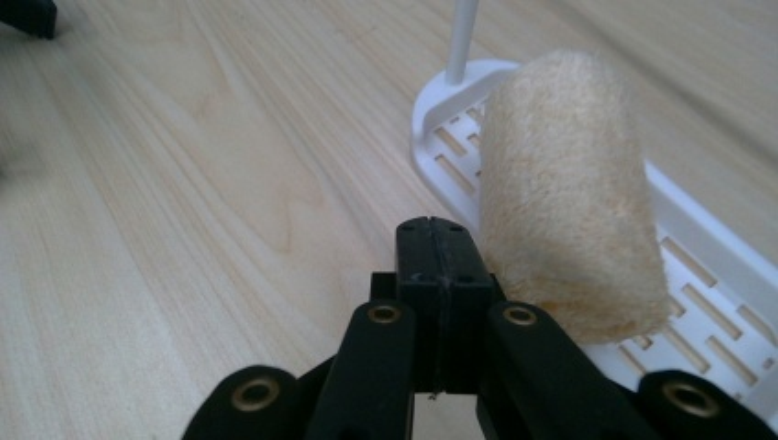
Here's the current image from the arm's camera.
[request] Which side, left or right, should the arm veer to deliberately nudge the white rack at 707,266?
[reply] Right
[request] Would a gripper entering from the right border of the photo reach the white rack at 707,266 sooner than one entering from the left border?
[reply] Yes
